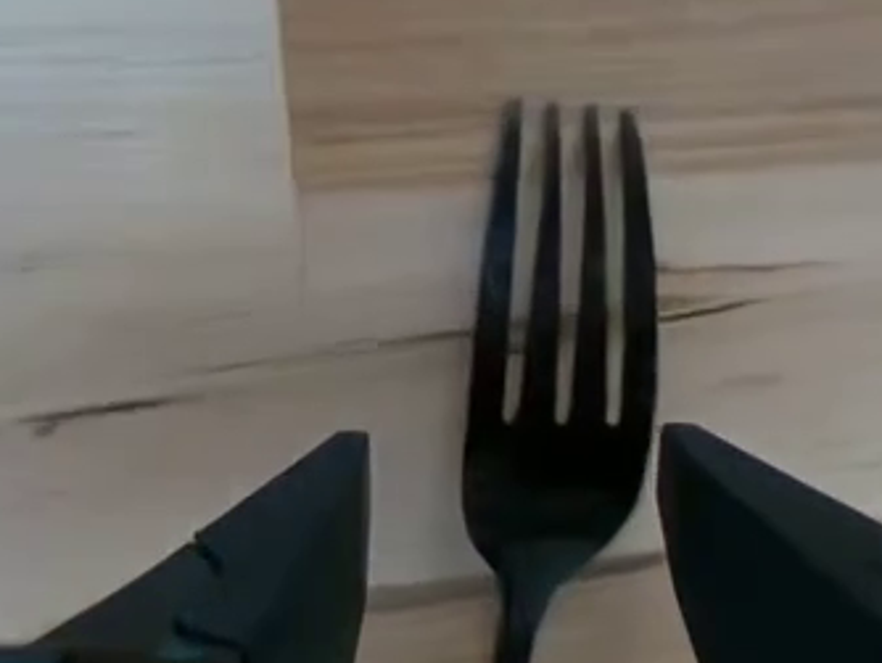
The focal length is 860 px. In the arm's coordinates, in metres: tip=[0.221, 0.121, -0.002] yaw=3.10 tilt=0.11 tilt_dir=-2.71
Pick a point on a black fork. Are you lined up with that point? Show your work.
Black fork: pixel (550, 413)
Going straight down, the gripper lands at: (509, 438)
Gap right in the picture ~ 0.006 m
Gap up in the picture ~ 0.003 m
Picture right, in the arm's axes = (cos(yaw), sin(yaw)) = (cos(3.10), sin(3.10)) = (-0.999, 0.042)
Picture up, in the arm's axes = (-sin(yaw), cos(yaw)) = (-0.042, -0.999)
Move = gap right * picture right + gap up * picture up = 0.006 * (-0.999, 0.042) + 0.003 * (-0.042, -0.999) = (-0.006, -0.003) m
Target = tip + move = (0.221, 0.121) + (-0.006, -0.003) = (0.215, 0.118) m
Distance to move = sqrt((-0.006)**2 + (-0.003)**2) = 0.007 m
Lined up (within 0.02 m)? 0.007 < 0.02, so yes
